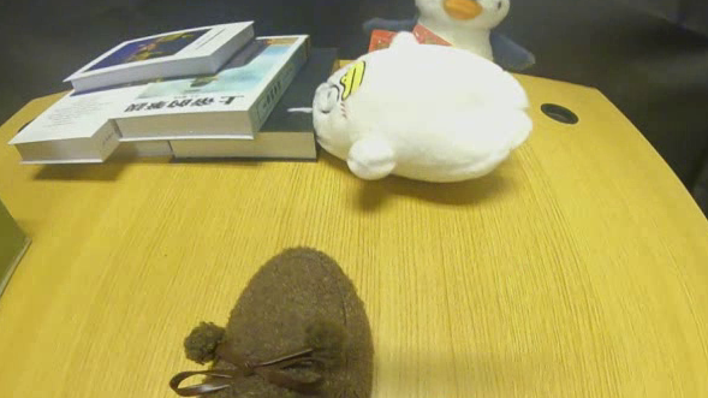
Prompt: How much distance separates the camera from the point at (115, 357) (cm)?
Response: 21.7 cm.

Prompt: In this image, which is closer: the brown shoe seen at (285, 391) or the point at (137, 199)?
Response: The brown shoe seen at (285, 391).

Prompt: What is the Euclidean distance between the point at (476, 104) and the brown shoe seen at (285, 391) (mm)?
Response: 273 mm.

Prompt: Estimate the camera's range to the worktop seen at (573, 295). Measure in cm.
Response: 25.3 cm.

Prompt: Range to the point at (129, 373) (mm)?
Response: 208 mm.

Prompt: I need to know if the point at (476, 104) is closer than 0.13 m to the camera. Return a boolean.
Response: False

